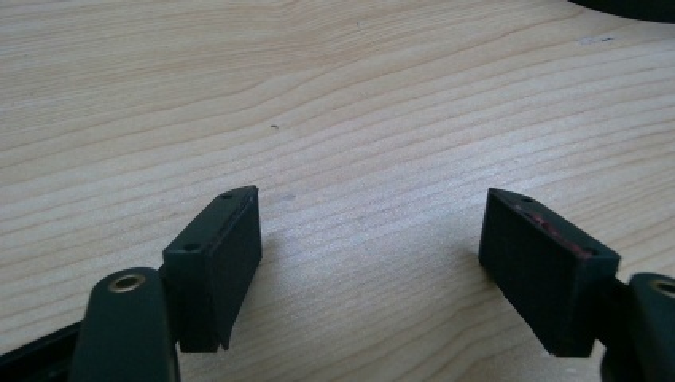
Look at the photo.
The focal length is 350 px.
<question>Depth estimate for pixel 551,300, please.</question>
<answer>6.8 cm</answer>
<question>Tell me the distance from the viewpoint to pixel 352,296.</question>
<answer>10.2 cm</answer>
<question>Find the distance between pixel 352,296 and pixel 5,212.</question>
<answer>11.7 cm</answer>
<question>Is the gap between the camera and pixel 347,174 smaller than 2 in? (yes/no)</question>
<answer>no</answer>
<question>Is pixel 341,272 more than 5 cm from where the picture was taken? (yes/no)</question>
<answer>yes</answer>
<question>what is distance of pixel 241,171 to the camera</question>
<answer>12.2 cm</answer>
